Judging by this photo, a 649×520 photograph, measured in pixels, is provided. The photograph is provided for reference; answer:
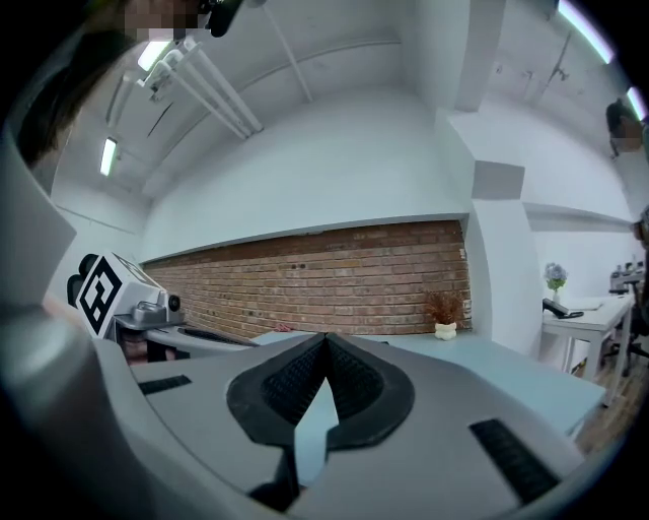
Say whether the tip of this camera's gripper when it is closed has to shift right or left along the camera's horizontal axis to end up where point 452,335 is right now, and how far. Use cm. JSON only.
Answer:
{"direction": "right", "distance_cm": 62.4}

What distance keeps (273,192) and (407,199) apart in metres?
0.943

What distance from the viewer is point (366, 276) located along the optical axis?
0.918 metres

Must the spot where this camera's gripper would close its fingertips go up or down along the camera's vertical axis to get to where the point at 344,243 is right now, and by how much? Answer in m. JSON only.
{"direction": "up", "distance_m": 0.157}

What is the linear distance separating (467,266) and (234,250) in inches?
70.66

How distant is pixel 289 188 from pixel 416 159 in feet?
2.955

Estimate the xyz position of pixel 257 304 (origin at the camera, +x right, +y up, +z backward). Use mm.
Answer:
(-546, -350, -1102)

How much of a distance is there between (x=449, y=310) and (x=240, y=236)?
1.430 meters

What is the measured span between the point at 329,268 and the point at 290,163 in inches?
35.60

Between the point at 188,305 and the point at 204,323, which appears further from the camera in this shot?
the point at 188,305

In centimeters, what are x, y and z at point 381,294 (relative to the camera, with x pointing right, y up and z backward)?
(32.3, -20.8, -87.3)

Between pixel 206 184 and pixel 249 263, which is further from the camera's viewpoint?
pixel 206 184

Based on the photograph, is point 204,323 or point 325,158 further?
point 204,323

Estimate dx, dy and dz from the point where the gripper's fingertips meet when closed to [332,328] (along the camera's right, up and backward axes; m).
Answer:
(0.036, -0.383, -0.805)

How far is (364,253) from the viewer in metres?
0.949

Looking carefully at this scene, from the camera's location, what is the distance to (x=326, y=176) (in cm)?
98.0

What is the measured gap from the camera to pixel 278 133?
4.151ft

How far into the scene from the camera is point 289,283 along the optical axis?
1.055 m

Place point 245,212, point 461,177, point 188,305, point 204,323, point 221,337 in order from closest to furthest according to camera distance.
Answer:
1. point 221,337
2. point 461,177
3. point 245,212
4. point 204,323
5. point 188,305

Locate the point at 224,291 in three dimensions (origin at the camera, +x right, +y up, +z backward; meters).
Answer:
(-0.938, -0.300, -1.230)

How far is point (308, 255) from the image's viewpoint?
1054mm

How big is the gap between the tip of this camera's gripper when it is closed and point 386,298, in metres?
0.852

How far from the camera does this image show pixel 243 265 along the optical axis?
121.3 cm

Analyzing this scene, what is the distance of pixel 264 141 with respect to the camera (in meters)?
1.303

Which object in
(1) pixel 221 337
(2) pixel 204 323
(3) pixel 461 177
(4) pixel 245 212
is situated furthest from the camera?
(2) pixel 204 323

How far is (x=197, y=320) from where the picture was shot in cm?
129.3

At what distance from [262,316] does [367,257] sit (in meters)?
0.876
